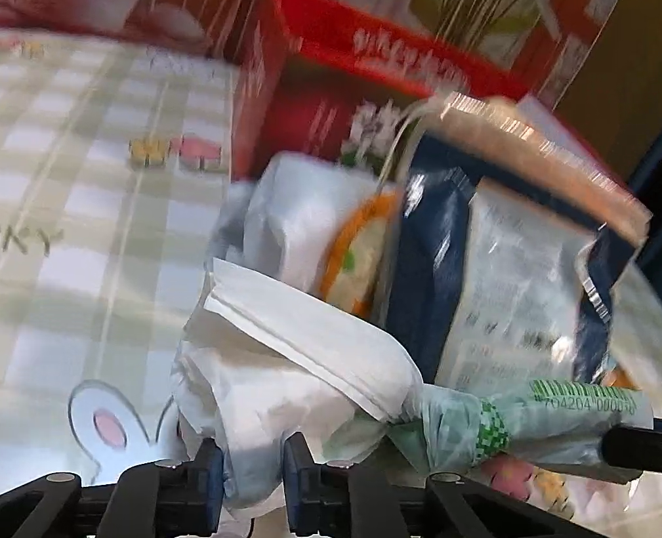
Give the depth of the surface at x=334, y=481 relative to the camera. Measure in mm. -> Around 97 mm
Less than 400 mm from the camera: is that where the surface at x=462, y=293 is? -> Yes
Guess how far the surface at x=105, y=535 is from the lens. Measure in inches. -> Around 2.5 in
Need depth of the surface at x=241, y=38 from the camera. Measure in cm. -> Around 62.2 cm
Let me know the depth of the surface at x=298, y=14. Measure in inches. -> Around 16.2 in
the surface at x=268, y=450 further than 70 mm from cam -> Yes
